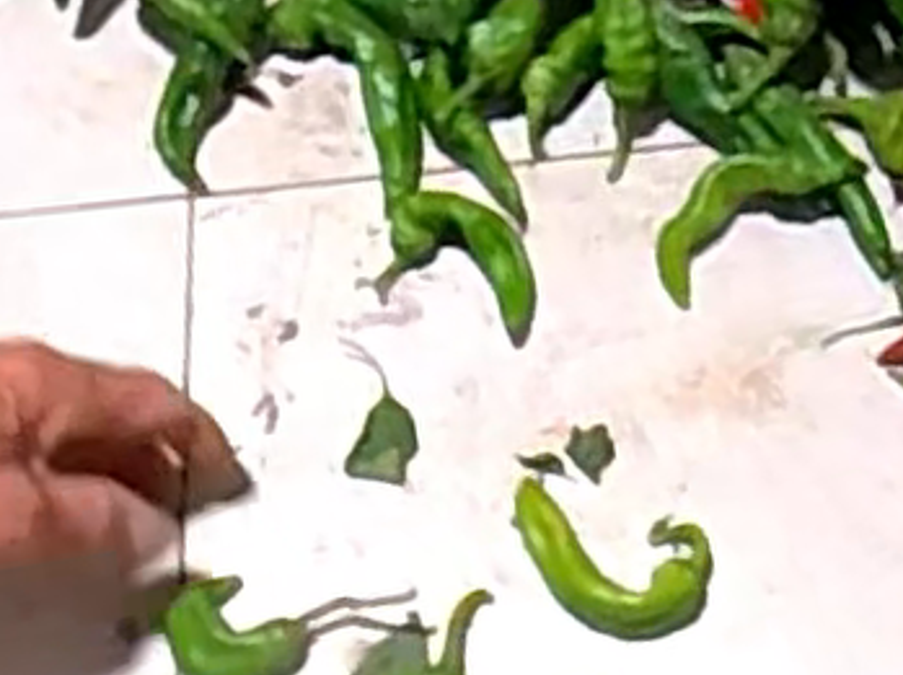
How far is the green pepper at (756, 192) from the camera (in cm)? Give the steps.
Edges: (666, 293), (838, 166)
True size ≈ 7.7 cm
Size in the image = √((838 - 666)² + (293 - 166)²) = 214 px
Focal length ≈ 1640 px
Depth = focal length × true size / size in the image = 1640 × 7.7 / 214 = 59.0 cm
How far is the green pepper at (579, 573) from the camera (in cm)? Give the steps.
Edges: (513, 522), (711, 581)
True size ≈ 6.8 cm
Size in the image = √((711 - 513)² + (581 - 522)²) = 207 px
Depth = focal length × true size / size in the image = 1640 × 6.8 / 207 = 53.9 cm
